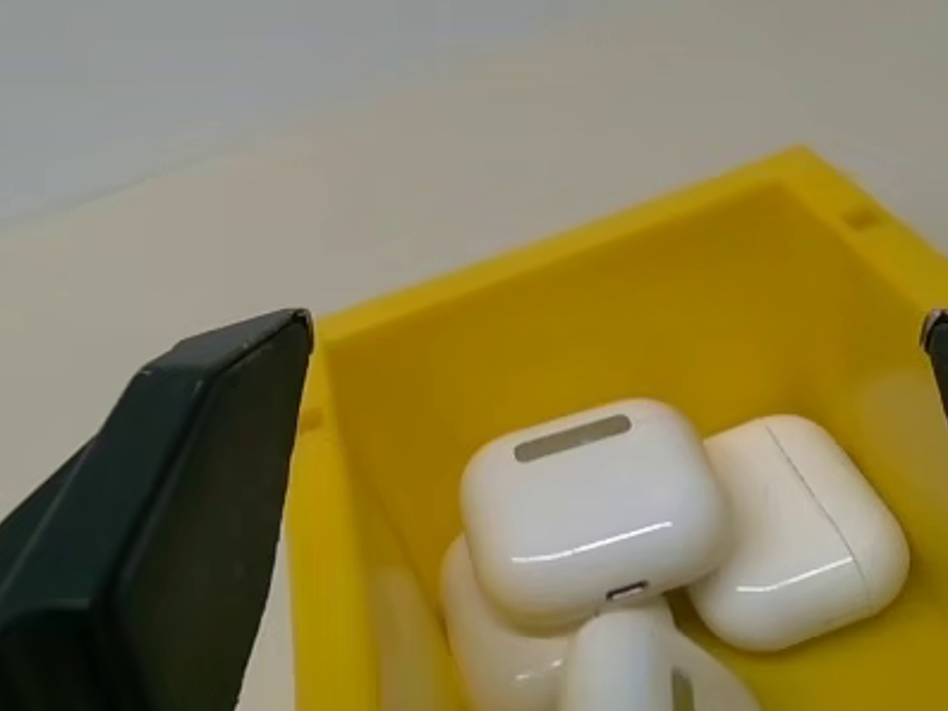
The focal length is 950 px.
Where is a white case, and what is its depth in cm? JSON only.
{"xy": [594, 508], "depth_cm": 17.7}
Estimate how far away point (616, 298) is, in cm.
19.5
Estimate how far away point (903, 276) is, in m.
0.16
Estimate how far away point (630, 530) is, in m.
0.17
